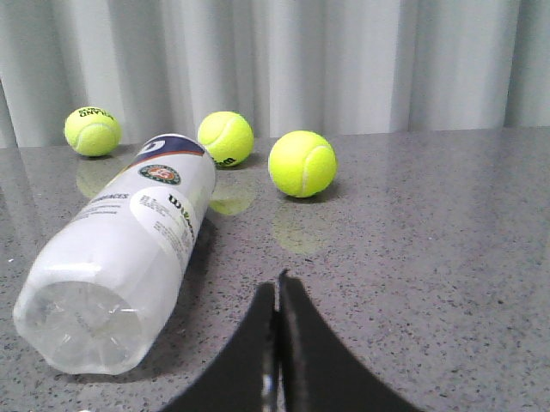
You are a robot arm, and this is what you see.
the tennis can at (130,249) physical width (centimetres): 7
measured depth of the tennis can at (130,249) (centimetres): 21
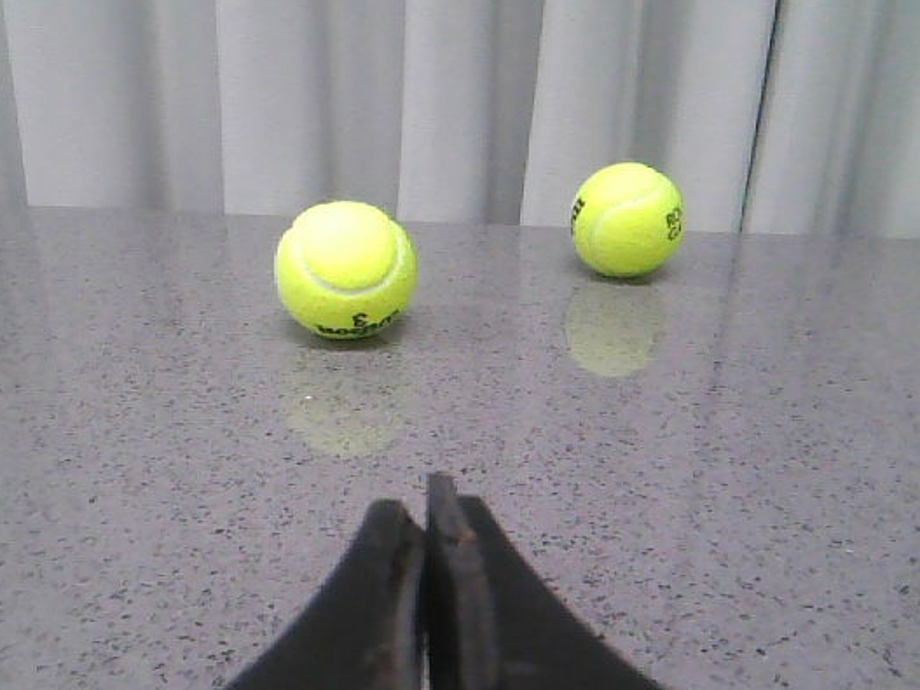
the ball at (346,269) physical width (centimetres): 6
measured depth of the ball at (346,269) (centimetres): 37
